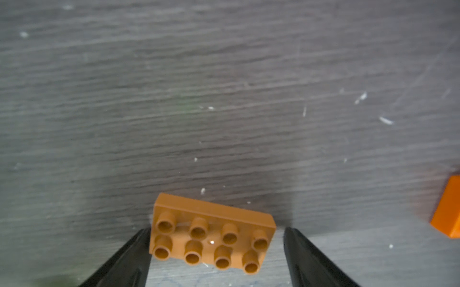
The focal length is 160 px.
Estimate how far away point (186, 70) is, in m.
0.066
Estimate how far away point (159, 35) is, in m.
0.062
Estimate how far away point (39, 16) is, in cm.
6.0
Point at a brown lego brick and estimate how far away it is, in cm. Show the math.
Pixel: (221, 235)
Opposite edges: (152, 224), (267, 247)
Size in pixels = √((267 − 152)² + (247 − 224)²) = 117 px
Real size ≈ 5.8 cm
Depth = focal length × real size / size in pixels = 160 × 5.8 / 117 = 7.9 cm
